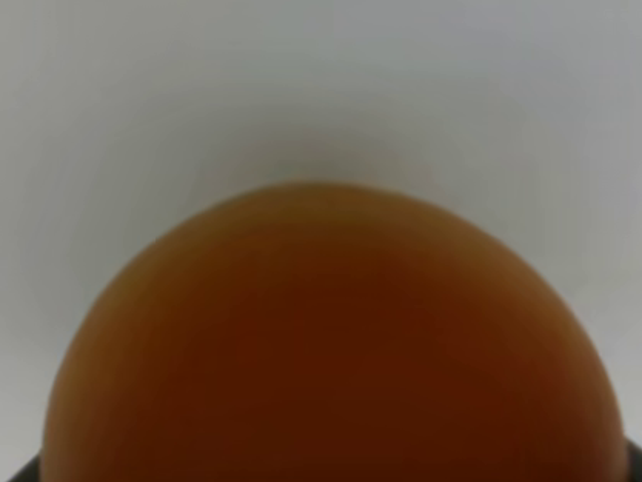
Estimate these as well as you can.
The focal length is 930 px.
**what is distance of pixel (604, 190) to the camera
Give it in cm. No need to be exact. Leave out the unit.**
14

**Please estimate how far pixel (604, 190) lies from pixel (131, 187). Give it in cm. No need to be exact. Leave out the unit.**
7

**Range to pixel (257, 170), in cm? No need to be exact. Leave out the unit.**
14

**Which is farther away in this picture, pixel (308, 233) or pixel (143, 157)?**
pixel (143, 157)

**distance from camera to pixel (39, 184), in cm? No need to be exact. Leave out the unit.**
14

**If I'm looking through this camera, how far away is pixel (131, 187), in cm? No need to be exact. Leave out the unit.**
14

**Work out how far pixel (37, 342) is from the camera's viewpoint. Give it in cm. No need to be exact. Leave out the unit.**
14

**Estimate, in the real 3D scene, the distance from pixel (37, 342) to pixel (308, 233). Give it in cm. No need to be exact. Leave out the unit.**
6

